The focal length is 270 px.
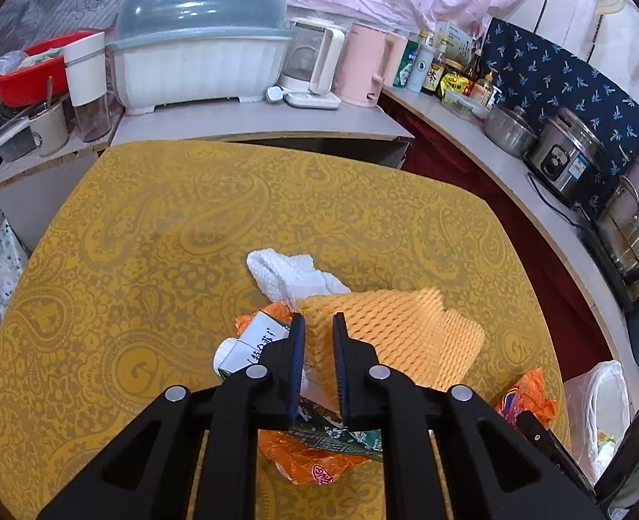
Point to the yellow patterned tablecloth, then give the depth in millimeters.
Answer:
(152, 246), 226 millimeters

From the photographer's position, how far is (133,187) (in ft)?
0.874

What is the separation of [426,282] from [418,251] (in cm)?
4.5

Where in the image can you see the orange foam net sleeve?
(400,338)

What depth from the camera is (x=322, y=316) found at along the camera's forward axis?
0.452 ft

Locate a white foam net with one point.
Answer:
[293, 275]

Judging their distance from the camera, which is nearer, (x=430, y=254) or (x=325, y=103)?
(x=430, y=254)

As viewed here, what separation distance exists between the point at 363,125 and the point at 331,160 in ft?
0.907

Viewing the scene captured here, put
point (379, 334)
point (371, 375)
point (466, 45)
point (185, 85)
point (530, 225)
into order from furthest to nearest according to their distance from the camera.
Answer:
point (466, 45) → point (530, 225) → point (185, 85) → point (379, 334) → point (371, 375)

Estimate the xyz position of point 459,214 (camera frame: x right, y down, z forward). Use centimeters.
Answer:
(22.1, -7.1, 37.7)

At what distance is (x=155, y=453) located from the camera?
0.042 metres

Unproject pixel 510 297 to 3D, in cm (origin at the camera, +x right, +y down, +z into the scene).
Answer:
(25.8, 5.3, 29.4)

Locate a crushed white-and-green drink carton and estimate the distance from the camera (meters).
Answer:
(248, 349), 0.131 meters

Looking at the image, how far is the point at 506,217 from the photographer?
54.0 centimetres

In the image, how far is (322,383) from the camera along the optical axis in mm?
125

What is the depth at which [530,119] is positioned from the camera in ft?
2.431

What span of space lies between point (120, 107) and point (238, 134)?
32.2cm

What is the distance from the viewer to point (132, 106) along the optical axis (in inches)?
15.36

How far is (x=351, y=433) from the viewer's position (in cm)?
11.4

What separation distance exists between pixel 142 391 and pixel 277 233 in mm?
197

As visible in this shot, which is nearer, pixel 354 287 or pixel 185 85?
pixel 354 287
